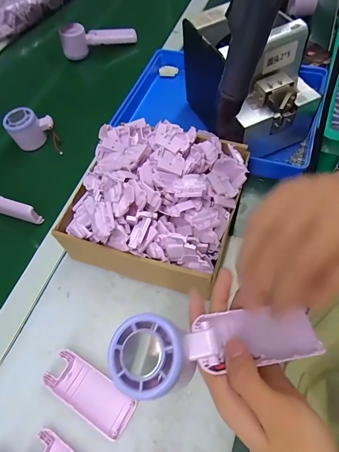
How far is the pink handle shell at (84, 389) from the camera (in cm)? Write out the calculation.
Endpoints: (59, 352), (132, 415)
Actual span ≈ 10.5 cm
Apparent span = √((132 - 59)² + (415 - 352)²) = 96 px
Focal length ≈ 300 px
Distance = focal length × actual span / apparent span = 300 × 10.5 / 96 = 32.8 cm
